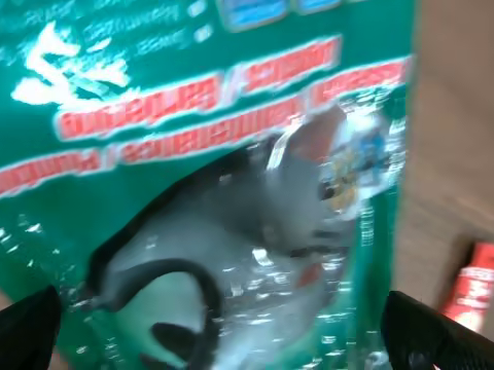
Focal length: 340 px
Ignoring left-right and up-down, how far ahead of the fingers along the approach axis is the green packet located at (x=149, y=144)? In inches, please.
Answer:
Approximately 1.7 inches.
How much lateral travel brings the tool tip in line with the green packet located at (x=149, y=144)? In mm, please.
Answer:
Left 26 millimetres.
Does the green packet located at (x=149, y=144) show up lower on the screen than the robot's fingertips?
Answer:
No.
